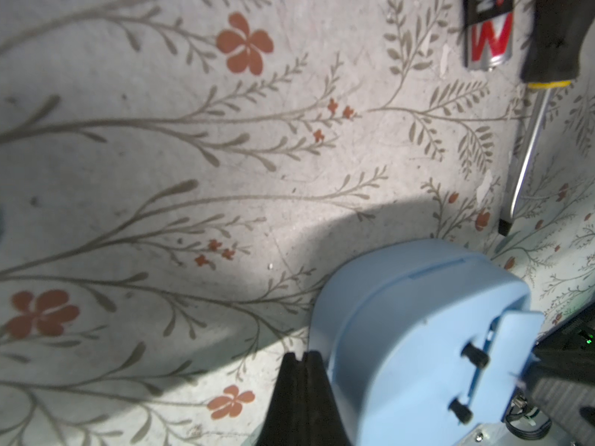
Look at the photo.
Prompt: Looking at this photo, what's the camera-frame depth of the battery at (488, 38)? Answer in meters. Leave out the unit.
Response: 0.087

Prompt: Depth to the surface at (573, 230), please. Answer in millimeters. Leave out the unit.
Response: 188

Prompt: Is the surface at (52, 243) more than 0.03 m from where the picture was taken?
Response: yes

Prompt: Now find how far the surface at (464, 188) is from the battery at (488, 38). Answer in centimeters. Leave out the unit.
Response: 5.7

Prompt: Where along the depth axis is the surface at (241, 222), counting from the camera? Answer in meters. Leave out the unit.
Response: 0.080

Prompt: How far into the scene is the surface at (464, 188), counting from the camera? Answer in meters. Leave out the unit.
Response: 0.119

